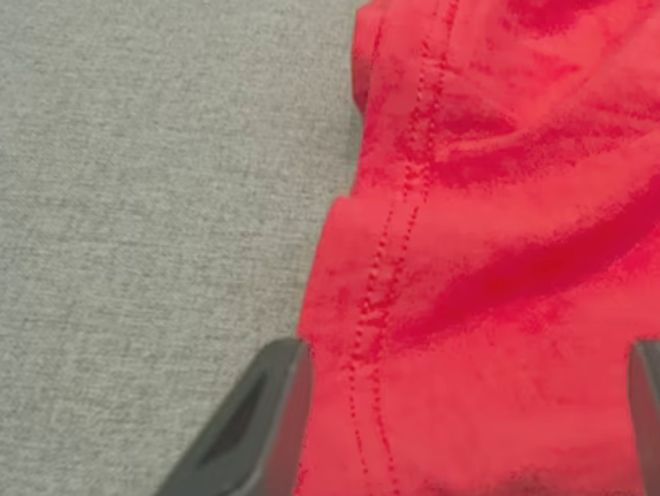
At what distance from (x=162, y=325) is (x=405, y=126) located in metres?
0.080

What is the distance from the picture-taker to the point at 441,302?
17.0cm

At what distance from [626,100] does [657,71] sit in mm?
17

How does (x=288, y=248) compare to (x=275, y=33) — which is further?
(x=275, y=33)

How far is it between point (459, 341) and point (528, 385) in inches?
0.73

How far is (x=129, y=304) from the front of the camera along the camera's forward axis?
0.181 meters

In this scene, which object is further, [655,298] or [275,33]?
[275,33]

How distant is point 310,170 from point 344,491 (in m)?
0.098

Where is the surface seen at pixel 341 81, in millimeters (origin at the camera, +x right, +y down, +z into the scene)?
(5, -50, 245)

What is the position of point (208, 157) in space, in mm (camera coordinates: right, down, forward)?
(-31, -24, 217)

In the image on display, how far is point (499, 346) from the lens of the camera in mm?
167

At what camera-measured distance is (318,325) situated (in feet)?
0.558

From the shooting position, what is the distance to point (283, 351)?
9.9cm

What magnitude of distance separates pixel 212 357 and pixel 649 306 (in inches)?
3.87

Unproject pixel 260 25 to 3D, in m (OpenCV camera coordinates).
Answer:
(-0.021, -0.073, 0.269)

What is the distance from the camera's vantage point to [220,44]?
0.851 ft

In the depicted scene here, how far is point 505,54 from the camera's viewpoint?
21.7 centimetres

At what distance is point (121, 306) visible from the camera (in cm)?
18.1

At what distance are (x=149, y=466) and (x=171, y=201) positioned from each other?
74mm

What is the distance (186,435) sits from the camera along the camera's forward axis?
157 mm
